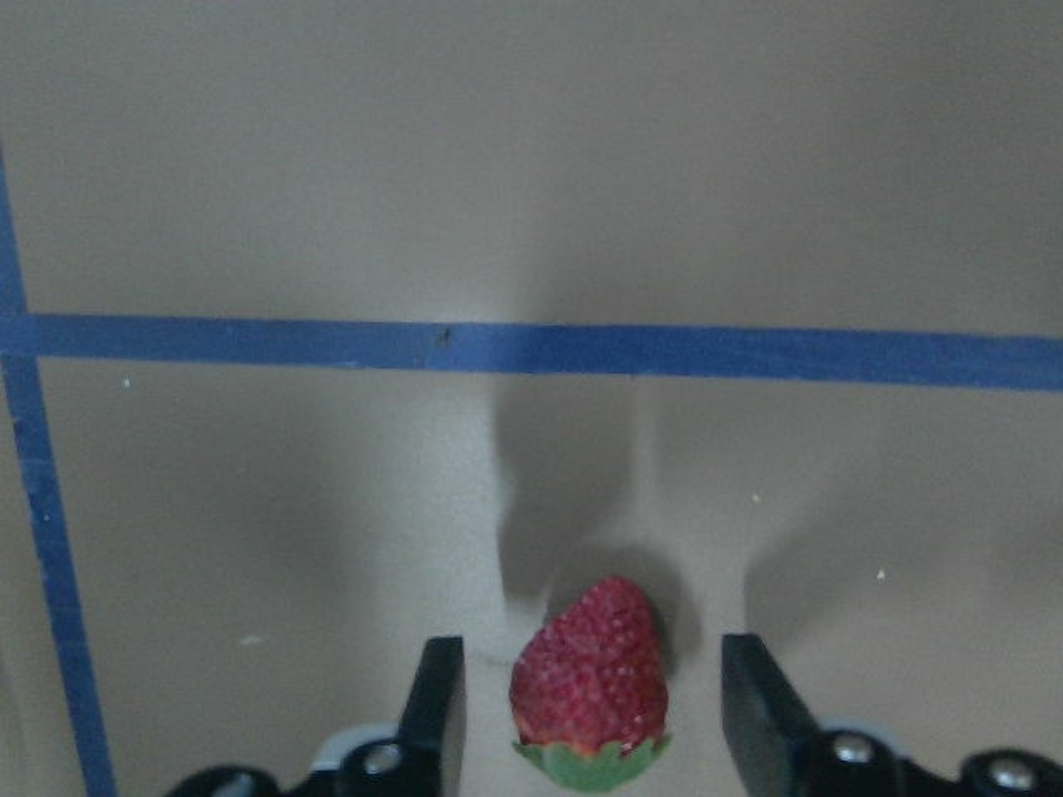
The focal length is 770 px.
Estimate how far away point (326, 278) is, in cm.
15.5
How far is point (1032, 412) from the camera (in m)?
0.14
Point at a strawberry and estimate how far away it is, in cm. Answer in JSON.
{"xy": [588, 693], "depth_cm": 13.7}
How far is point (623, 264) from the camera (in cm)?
14.5
